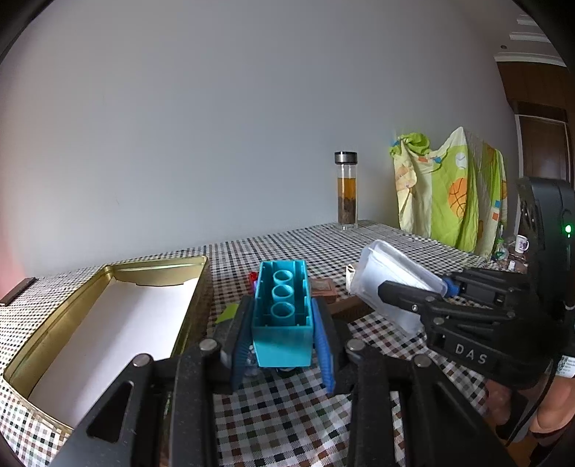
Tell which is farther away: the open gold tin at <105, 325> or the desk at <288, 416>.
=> the open gold tin
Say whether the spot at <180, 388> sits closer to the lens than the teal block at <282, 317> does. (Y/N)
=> Y
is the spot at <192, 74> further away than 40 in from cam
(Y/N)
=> N
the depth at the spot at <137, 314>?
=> 23 cm
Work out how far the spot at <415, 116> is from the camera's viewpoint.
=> 75 cm
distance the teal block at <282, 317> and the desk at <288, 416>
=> 9 cm
